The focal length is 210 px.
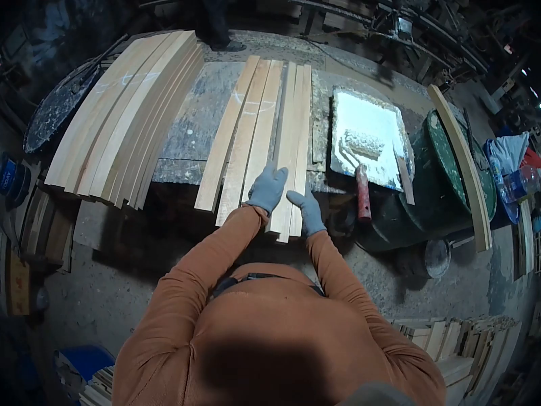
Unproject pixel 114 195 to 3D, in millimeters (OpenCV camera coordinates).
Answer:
(-334, -16, 354)

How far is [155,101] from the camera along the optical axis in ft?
1.442

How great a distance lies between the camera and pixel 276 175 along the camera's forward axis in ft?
1.440

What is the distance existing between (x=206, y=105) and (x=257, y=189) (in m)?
0.396

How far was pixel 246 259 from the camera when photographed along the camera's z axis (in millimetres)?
1271

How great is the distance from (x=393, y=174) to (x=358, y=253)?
3.261ft

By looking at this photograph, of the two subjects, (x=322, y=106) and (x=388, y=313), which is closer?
(x=322, y=106)

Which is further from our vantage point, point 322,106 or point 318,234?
point 322,106

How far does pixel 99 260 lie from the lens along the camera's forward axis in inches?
46.65

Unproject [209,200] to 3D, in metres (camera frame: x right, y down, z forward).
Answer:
(-0.144, -0.007, 0.478)

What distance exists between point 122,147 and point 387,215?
112.4 centimetres

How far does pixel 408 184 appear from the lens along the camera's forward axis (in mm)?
509

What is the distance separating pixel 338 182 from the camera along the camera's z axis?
557 mm

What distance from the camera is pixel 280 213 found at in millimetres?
443

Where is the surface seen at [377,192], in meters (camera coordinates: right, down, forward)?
(0.323, -0.031, 0.566)

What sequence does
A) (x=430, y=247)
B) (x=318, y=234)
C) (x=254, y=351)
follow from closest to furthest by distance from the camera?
(x=254, y=351) → (x=318, y=234) → (x=430, y=247)

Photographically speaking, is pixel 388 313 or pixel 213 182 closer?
pixel 213 182

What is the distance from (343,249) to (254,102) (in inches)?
45.08

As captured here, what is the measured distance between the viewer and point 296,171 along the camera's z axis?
1.634 feet

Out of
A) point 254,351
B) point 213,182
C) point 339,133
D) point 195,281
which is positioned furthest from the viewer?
point 339,133

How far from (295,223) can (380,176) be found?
290 mm

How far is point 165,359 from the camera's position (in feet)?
0.426

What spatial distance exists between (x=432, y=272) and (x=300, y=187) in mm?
1190
